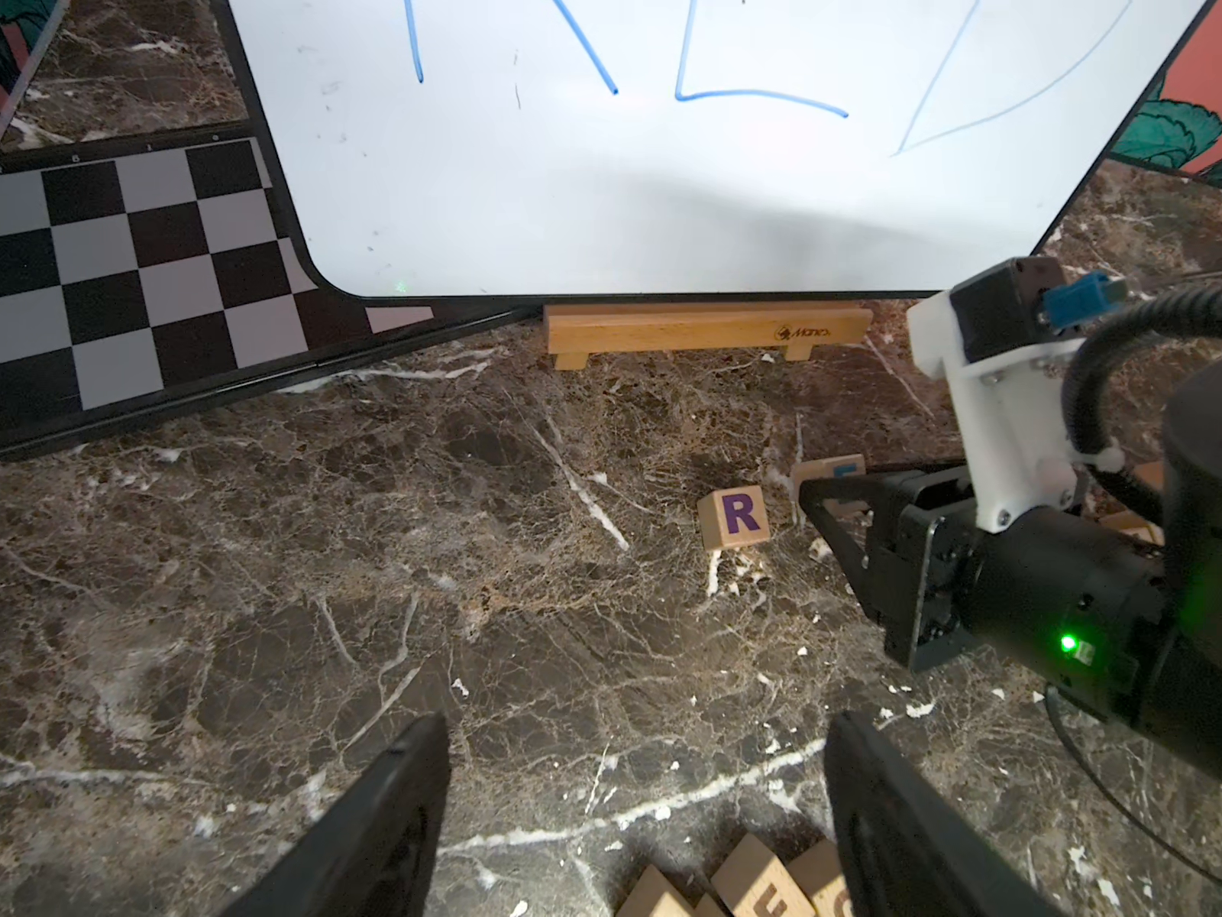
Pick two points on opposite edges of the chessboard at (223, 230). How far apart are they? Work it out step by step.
Real size ≈ 14.4 cm
Opposite edges: (207, 128), (250, 394)
Size in the image = √((250 − 207)² + (394 − 128)²) = 269 px
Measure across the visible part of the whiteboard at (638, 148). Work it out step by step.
Real size ≈ 40.8 cm
Opposite edges: (274, 148), (1103, 148)
Size in the image = 1103 − 274 = 829 px
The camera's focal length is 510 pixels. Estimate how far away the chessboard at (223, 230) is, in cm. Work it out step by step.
Depth = focal length × real size ÷ size in the image = 510 × 14.4 ÷ 269 = 27.3 cm
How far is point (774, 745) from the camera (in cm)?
28.2
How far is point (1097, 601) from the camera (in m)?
0.16
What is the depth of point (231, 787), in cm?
22.9
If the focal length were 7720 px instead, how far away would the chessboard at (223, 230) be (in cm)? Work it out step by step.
Depth = focal length × real size ÷ size in the image = 7720 × 14.4 ÷ 269 = 413.3 cm
